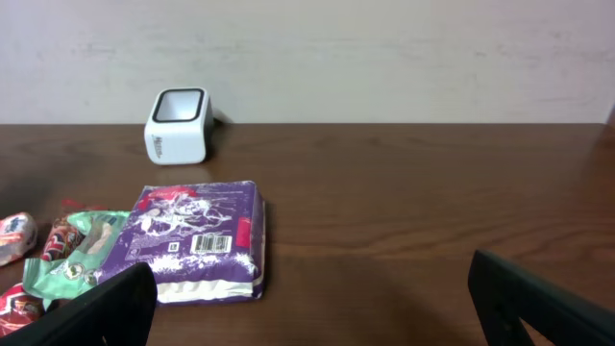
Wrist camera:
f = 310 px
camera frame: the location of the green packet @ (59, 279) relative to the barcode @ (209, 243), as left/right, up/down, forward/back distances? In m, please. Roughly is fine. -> left 0.12 metres, then down 0.03 metres, then back 0.01 metres
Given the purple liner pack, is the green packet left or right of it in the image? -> left
